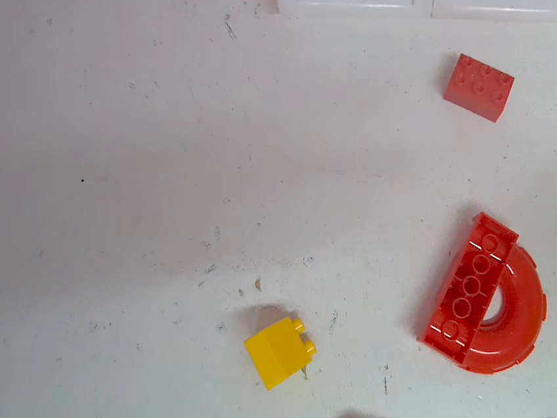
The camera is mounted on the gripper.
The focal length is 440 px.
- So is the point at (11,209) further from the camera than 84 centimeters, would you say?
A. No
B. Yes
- A
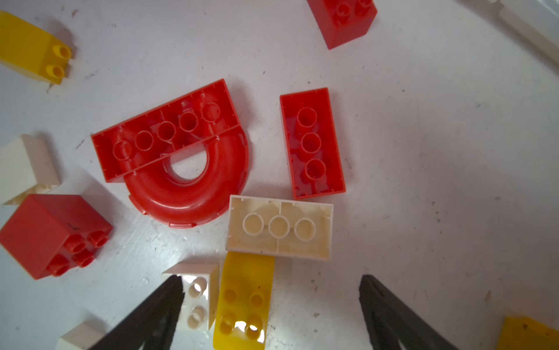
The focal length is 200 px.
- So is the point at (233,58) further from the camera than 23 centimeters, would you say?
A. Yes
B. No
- B
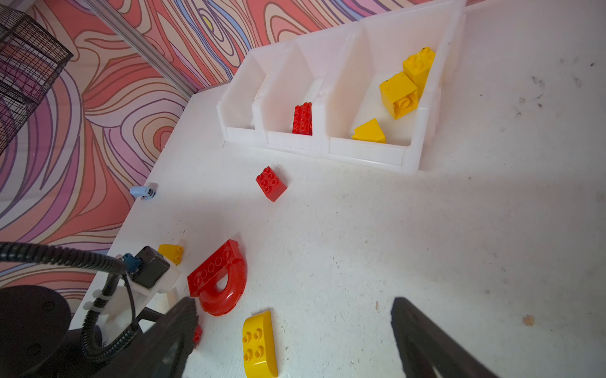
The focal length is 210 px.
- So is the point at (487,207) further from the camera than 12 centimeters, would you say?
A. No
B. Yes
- B
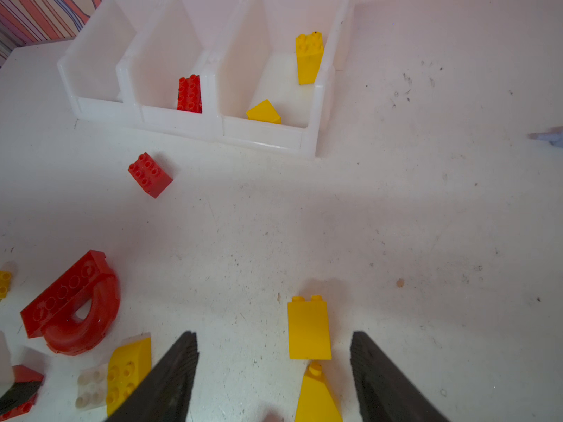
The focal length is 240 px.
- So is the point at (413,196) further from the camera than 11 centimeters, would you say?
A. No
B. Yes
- B
